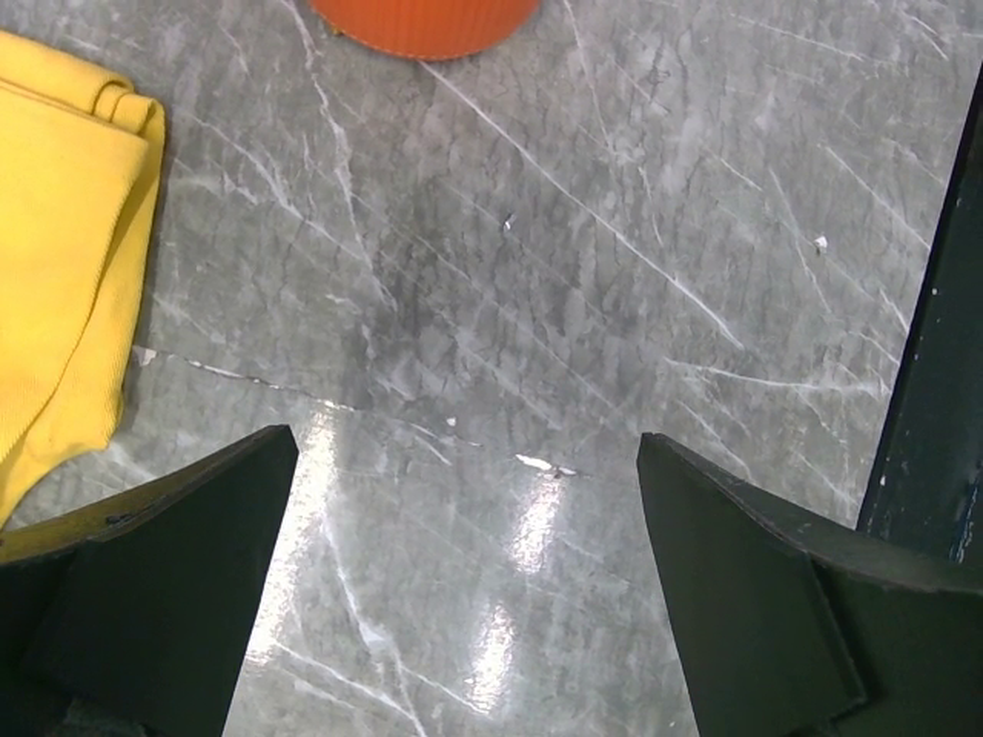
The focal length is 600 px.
Sideways, where's the yellow cloth seen at <80, 137> compared to the fingertips?
Left by 18.5 centimetres.
Question for the scene: gripper goes 9 centimetres ahead in its facing direction — is the yellow cloth seen at <80, 137> still beyond it? (Y/N)
Y.
